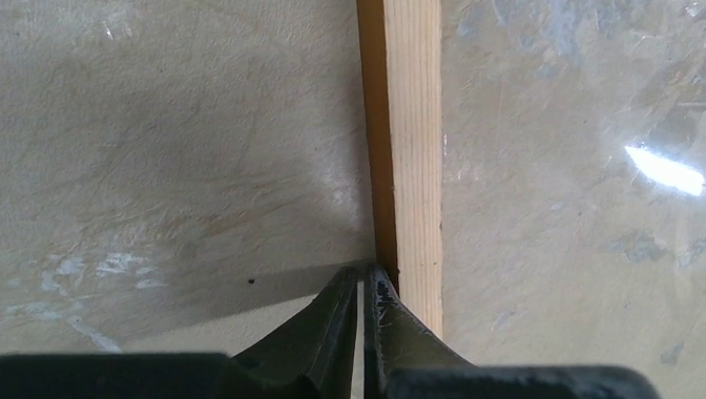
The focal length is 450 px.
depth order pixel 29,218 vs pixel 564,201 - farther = pixel 564,201
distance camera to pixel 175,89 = 114 mm
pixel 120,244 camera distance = 126 mm
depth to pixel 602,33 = 143 mm
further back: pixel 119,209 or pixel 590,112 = pixel 590,112
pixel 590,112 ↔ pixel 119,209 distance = 153 mm
